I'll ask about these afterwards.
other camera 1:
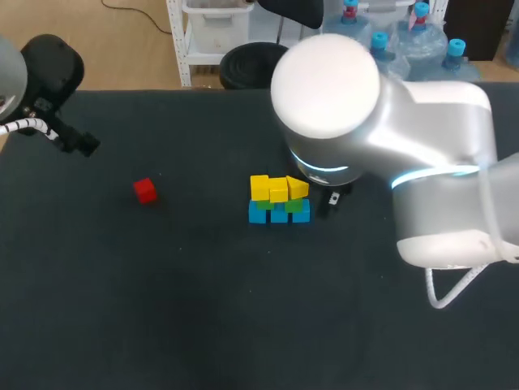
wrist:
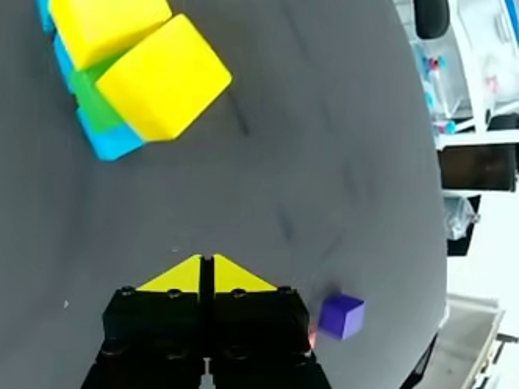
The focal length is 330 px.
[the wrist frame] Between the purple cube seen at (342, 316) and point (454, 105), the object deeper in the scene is point (454, 105).
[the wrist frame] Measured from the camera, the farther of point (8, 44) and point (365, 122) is point (365, 122).
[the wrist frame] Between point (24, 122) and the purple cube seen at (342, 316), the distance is 11.0 in.
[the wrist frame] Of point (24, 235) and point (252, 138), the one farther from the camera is point (252, 138).
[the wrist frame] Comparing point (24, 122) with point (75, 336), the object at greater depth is point (75, 336).
